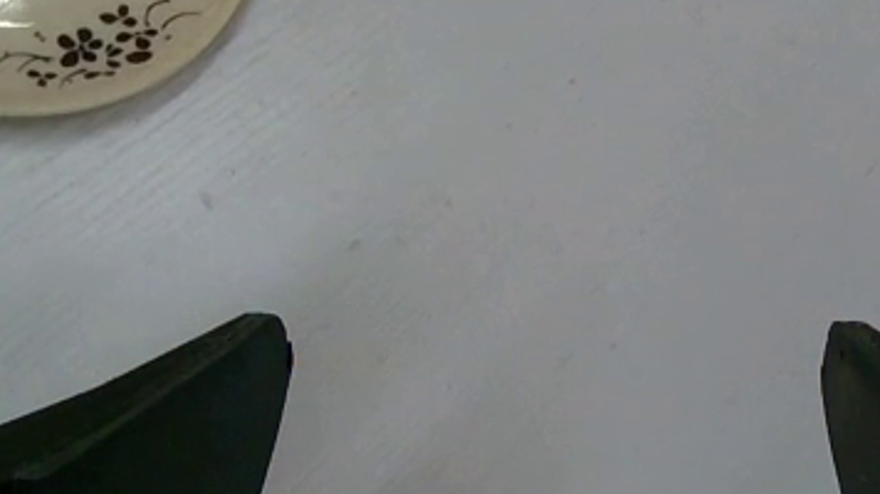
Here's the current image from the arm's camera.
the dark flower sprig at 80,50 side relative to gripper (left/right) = left
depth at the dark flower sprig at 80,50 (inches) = 12
